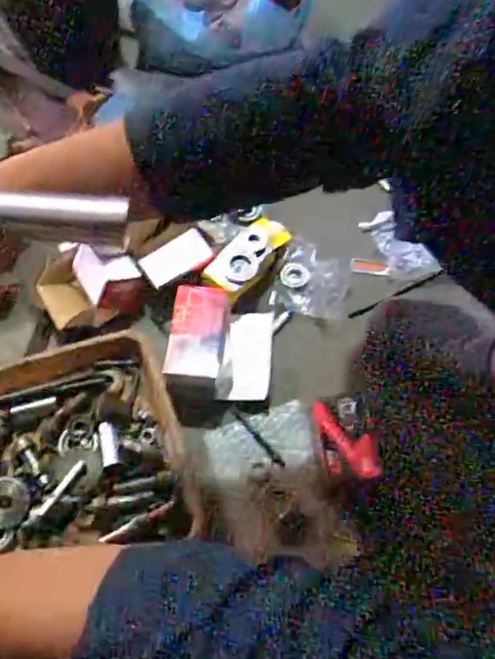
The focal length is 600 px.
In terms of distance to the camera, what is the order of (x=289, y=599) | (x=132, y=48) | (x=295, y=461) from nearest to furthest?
1. (x=289, y=599)
2. (x=295, y=461)
3. (x=132, y=48)

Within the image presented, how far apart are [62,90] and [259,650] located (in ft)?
2.841

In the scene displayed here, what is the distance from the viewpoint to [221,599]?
2.225ft

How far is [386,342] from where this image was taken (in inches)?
29.26

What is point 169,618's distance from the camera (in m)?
0.665

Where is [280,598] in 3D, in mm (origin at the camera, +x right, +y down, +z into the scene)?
(35, 291, 676)

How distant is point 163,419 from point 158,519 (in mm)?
116

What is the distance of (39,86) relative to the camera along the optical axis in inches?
37.96

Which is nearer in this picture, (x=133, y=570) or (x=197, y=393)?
(x=133, y=570)

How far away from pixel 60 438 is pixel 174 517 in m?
0.168

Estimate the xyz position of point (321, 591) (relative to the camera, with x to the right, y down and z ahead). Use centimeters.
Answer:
(7.8, 27.7, 66.2)

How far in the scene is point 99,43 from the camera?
924 millimetres

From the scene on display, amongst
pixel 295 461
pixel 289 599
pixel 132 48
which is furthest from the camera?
pixel 132 48

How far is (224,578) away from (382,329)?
34.4 centimetres

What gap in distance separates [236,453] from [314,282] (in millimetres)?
259

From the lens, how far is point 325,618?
649 mm

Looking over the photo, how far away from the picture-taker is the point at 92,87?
937mm

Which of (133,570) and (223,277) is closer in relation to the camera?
(133,570)

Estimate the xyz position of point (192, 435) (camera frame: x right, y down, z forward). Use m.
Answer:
(-0.068, 0.131, 0.748)

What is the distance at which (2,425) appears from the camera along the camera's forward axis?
0.723 meters

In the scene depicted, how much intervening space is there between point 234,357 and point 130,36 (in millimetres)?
545

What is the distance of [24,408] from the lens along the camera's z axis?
73.6 cm

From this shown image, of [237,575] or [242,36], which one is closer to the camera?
[237,575]
